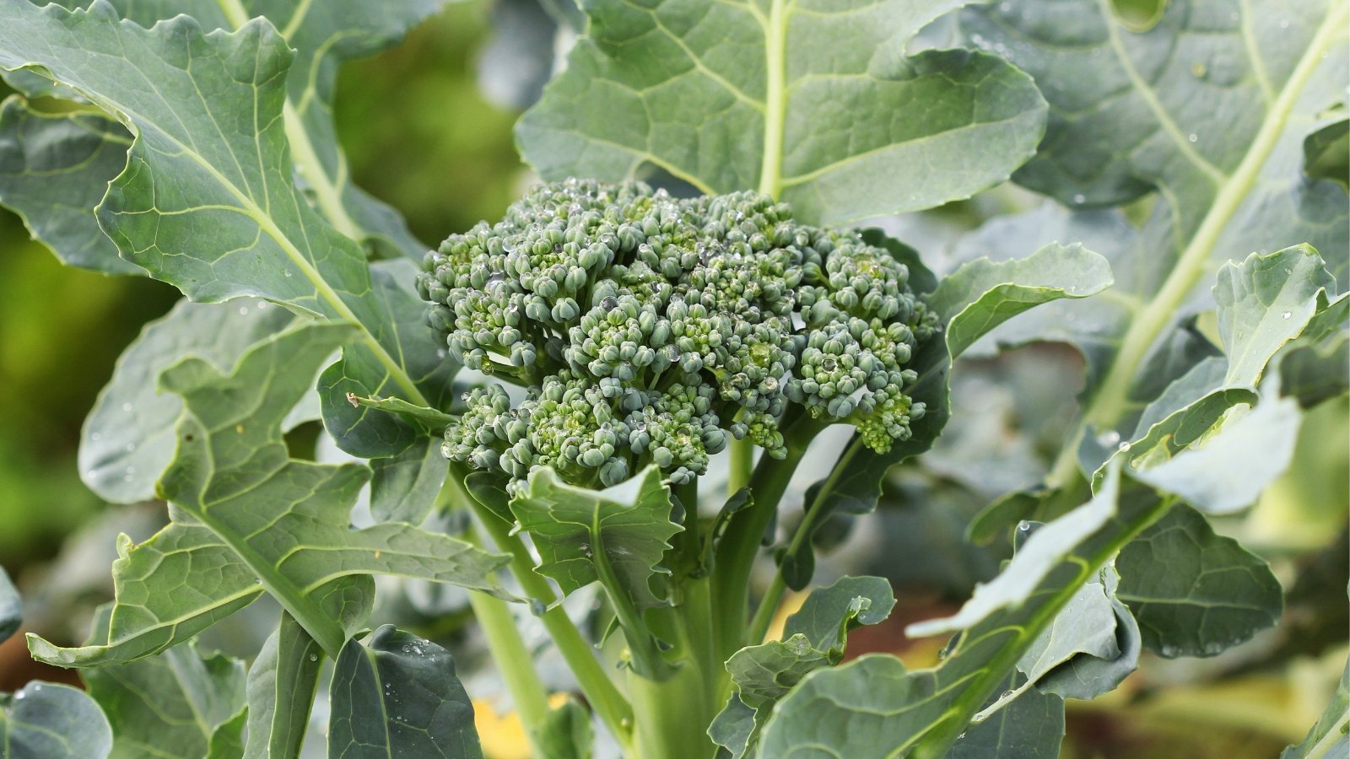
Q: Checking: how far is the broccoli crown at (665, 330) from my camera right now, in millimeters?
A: about 321 mm
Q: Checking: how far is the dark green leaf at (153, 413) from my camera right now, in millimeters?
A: about 459 mm
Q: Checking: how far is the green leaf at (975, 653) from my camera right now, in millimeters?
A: about 301 mm
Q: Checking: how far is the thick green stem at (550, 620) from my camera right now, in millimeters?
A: about 373 mm
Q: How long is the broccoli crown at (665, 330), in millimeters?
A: about 107 mm
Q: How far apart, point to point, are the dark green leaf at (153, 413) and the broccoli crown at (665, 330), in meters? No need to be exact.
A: about 0.21 m
